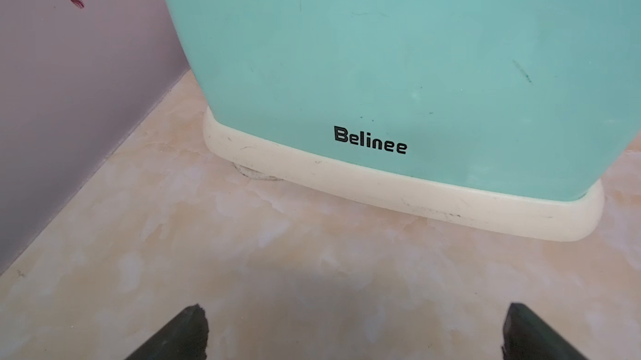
Question: Is the gripper going to be short of the mint toaster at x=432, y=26 even after moving 0.04 m in the direction it points? Answer in JSON.
Answer: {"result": true}

Question: left or right of the jaws: the mint toaster
Answer in JSON.
Answer: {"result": "right"}

